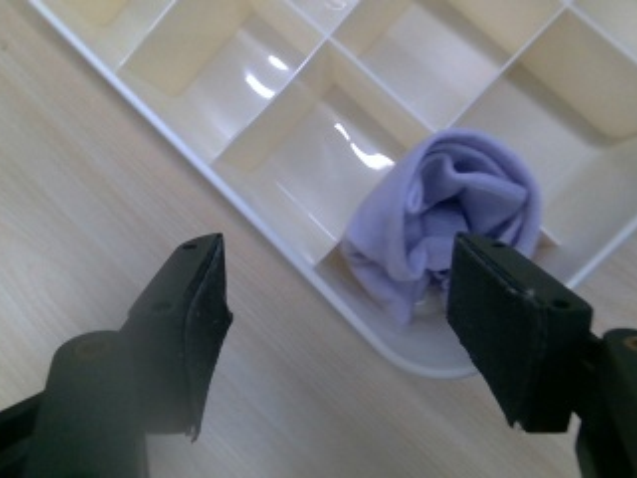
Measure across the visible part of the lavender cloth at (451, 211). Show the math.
True size ≈ 6.9 cm
Edge pixels: (351, 266), (526, 170)
Size in the image = √((526 − 351)² + (266 − 170)²) = 200 px
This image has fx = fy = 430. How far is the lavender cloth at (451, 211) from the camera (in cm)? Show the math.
Depth = focal length × true size ÷ size in the image = 430 × 6.9 ÷ 200 = 14.8 cm
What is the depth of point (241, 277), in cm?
21.7
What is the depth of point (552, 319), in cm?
6.8
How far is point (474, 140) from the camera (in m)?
0.141
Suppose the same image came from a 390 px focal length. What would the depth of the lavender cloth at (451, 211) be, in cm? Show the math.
Depth = focal length × true size ÷ size in the image = 390 × 6.9 ÷ 200 = 13.5 cm
